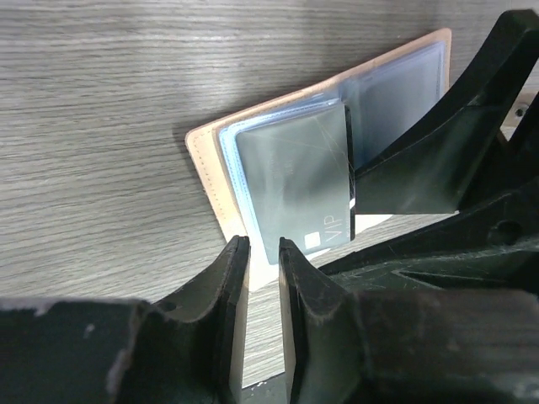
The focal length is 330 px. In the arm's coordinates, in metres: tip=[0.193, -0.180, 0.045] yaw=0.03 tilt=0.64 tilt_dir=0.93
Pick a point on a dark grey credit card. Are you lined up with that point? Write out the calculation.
Dark grey credit card: at (296, 159)
Going straight down, the gripper lands at: (242, 222)
Gap right in the image ≈ 0.022 m
Gap up in the image ≈ 0.034 m
Image right, in the arm's axes = (cos(yaw), sin(yaw)) = (cos(0.03), sin(0.03)) = (1.000, 0.030)
Image up, in the arm's axes = (-sin(yaw), cos(yaw)) = (-0.030, 1.000)
Move = gap right × image right + gap up × image up = 0.022 × (1.000, 0.030) + 0.034 × (-0.030, 1.000) = (0.021, 0.035) m
Goal = tip + move = (0.193, -0.180) + (0.021, 0.035) = (0.214, -0.145) m
Distance to move = √(0.021² + 0.035²) = 0.041 m
Lined up (within 0.02 m)? 0.041 ≥ 0.02, so no
